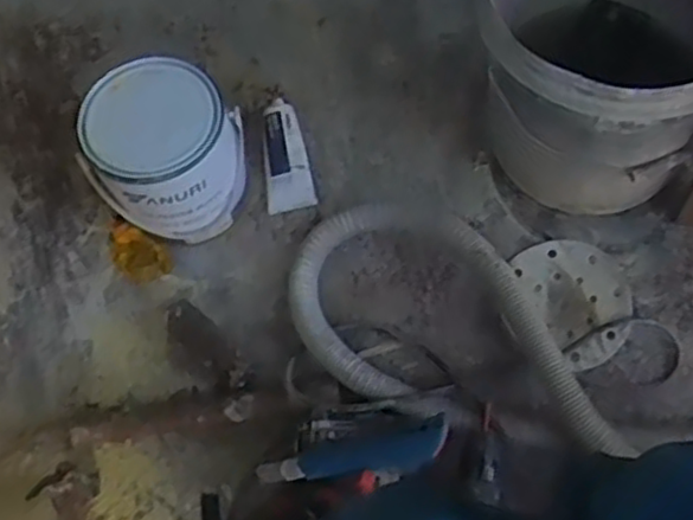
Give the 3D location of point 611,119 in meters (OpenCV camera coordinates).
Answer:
(0.236, -0.125, 0.722)

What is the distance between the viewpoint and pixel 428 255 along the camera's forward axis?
3.103 feet

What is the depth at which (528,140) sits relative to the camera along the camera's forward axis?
0.81 meters

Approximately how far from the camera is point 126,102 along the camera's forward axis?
2.812ft

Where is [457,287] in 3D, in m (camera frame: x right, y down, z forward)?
(0.123, 0.030, 0.911)

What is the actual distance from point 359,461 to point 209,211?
12.67 inches

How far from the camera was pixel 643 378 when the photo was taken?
861 mm

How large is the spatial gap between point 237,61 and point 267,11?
79 mm

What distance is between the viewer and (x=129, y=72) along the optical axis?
87.8 cm

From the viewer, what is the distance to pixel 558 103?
2.408 feet

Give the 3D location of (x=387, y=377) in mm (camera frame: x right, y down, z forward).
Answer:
(42, 118, 846)

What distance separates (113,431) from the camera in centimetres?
86.8

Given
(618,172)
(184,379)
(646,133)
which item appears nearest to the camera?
(646,133)

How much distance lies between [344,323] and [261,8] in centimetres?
46.8

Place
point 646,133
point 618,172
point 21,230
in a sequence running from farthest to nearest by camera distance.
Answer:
point 21,230
point 618,172
point 646,133

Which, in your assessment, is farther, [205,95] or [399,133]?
[399,133]

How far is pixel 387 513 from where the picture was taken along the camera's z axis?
286 mm

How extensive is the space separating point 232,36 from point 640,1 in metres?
0.53

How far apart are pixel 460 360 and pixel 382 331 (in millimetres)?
91

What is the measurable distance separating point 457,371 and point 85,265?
1.455ft

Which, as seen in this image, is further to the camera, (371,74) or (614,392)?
(371,74)

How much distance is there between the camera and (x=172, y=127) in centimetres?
84.9

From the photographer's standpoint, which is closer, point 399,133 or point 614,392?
point 614,392
